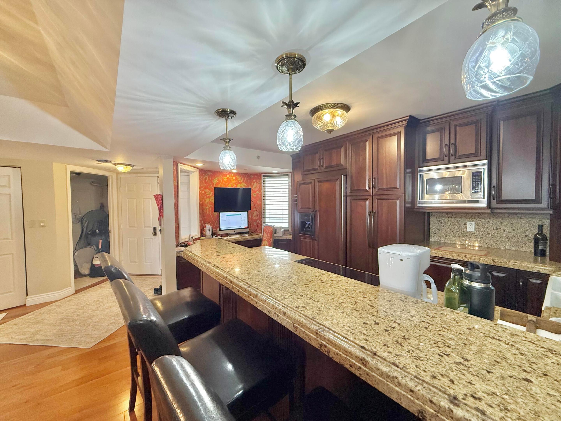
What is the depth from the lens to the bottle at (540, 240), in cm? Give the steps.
Opposite edges: (540, 223), (540, 256)
Actual size across the line of sight ≈ 32.3 cm
Apparent size = 256 − 223 = 33 px
Focal length ≈ 230 px
Depth = focal length × actual size ÷ apparent size = 230 × 32.3 ÷ 33 = 225.1 cm
